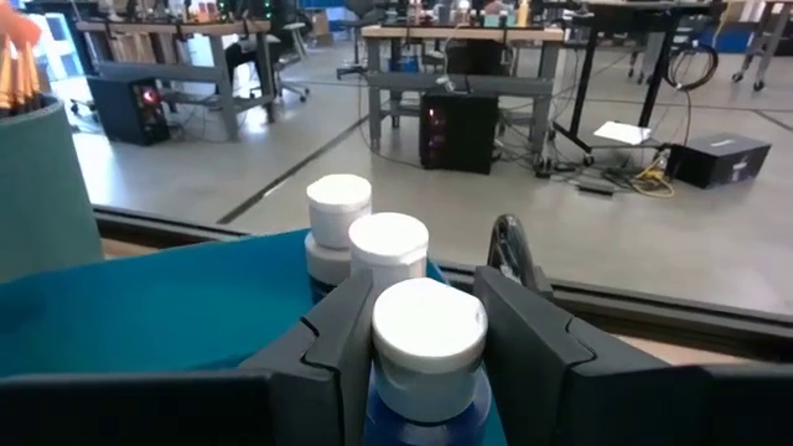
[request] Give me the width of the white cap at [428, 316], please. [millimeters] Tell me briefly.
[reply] Around 25 millimeters, I'd say.
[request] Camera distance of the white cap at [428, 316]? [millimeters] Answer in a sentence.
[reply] The white cap at [428, 316] sits about 90 millimeters away.
